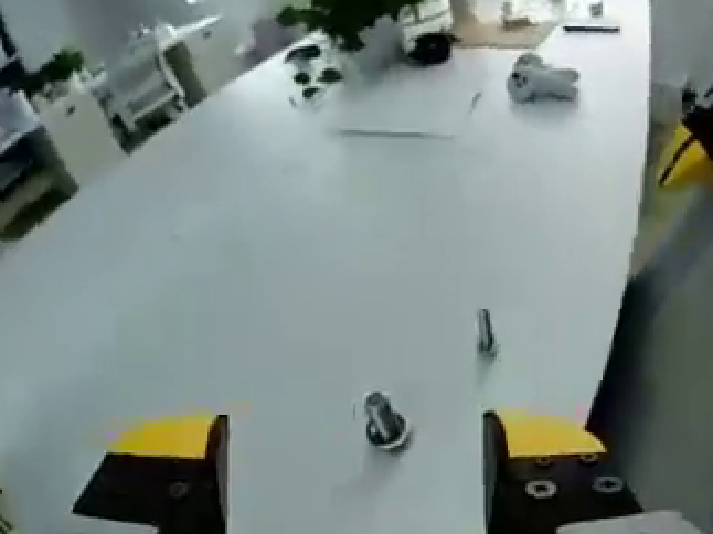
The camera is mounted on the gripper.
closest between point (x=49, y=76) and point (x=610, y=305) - Point (x=610, y=305).
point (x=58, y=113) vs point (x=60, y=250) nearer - Point (x=60, y=250).
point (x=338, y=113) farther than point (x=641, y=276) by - 50.4 centimetres.
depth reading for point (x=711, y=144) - 25.6 centimetres.
